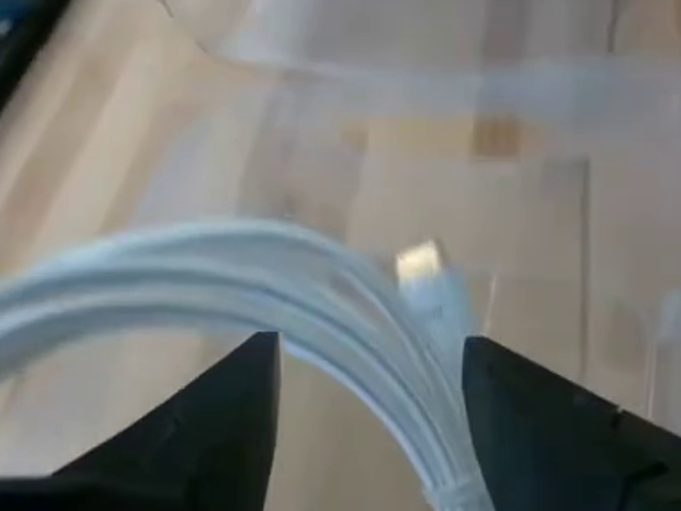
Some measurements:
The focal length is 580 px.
Camera-to-point [40, 106] range? In inches, please. Answer in JSON.
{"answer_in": 14.3}
depth of point [671, 389]
In inches, please. Answer in JSON.
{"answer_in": 6.3}
If you stretched a string from point [411, 103] straight to point [671, 389], how long would it be? In inches, please. Answer in JSON.
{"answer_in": 5.9}
In this photo, does point [51, 368] lie less than 18 inches from the point the shot was taken from? Answer in JSON.
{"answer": true}
What's the distance from my viewpoint to point [70, 361]? In inches, please. Answer in JSON.
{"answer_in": 9.5}
Tell me how far into the scene point [513, 481] sits, measured from the camera. In inches, please. Answer in JSON.
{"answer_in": 3.3}
camera to point [411, 103] distance pls
In inches, please. Answer in JSON.
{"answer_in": 9.9}
What's the camera's distance to point [140, 158]? In inches, please. Answer in JSON.
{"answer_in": 11.7}
